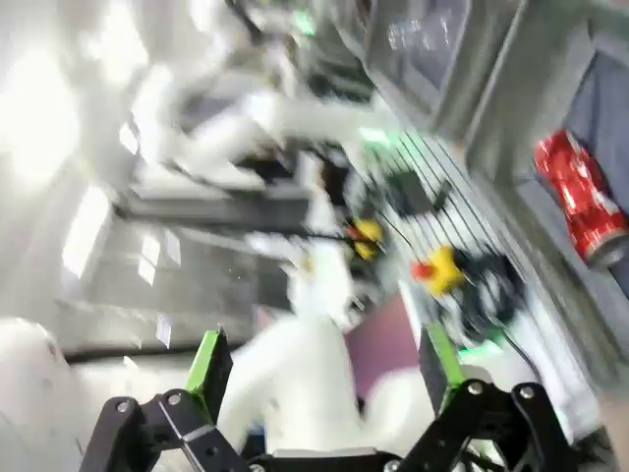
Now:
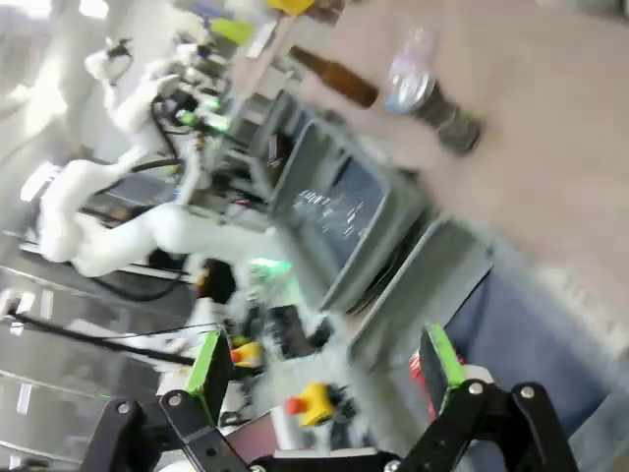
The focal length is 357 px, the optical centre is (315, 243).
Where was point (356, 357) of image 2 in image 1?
[474, 170]
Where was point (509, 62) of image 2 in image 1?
out of view
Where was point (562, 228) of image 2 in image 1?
out of view
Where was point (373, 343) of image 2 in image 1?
[491, 156]
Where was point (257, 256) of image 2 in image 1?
[367, 129]
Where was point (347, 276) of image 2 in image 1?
[452, 90]
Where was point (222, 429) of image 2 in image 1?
[345, 314]
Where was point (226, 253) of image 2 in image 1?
[332, 131]
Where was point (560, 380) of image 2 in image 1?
out of view
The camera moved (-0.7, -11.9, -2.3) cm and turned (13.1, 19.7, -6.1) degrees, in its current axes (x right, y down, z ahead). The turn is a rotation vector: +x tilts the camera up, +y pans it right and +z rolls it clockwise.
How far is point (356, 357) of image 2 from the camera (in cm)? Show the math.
In image 1: (474, 170)
Lens distortion: too large to triangulate
Depth ≈ 41.4 cm
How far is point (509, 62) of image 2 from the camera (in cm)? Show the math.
In image 1: out of view, so can't triangulate
Depth ≈ 40.7 cm
